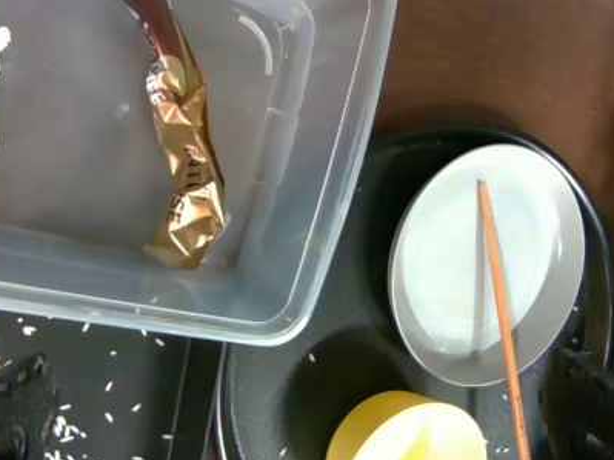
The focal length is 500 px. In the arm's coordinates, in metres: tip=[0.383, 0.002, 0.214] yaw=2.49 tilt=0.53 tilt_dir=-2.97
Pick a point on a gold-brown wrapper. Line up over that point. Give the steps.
Gold-brown wrapper: at (194, 222)
Where the gripper would land: (168, 235)
Gap right in the picture ≈ 0.014 m
Gap up in the picture ≈ 0.007 m
Picture right, in the arm's axes = (cos(yaw), sin(yaw)) = (cos(2.49), sin(2.49)) = (-0.795, 0.606)
Picture up, in the arm's axes = (-sin(yaw), cos(yaw)) = (-0.606, -0.795)
Move = gap right · picture right + gap up · picture up = 0.014 · (-0.795, 0.606) + 0.007 · (-0.606, -0.795) = (-0.015, 0.003) m
Goal = tip + move = (0.383, 0.002) + (-0.015, 0.003) = (0.368, 0.005) m
Distance to move = √((-0.015)² + 0.003²) = 0.015 m
Lined up before the move (within 0.02 m)? 0.015 < 0.02, so yes
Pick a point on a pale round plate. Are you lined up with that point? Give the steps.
Pale round plate: at (443, 306)
Where the gripper would land: (168, 235)
Gap right in the picture ≈ 0.210 m
Gap up in the picture ≈ -0.070 m
Picture right, in the arm's axes = (cos(yaw), sin(yaw)) = (cos(2.49), sin(2.49)) = (-0.795, 0.606)
Picture up, in the arm's axes = (-sin(yaw), cos(yaw)) = (-0.606, -0.795)
Move = gap right · picture right + gap up · picture up = 0.210 · (-0.795, 0.606) + (-0.070) · (-0.606, -0.795) = (-0.125, 0.183) m
Goal = tip + move = (0.383, 0.002) + (-0.125, 0.183) = (0.258, 0.185) m
Distance to move = √((-0.125)² + 0.183²) = 0.222 m
Lined up (within 0.02 m)? 0.222 ≥ 0.02, so no
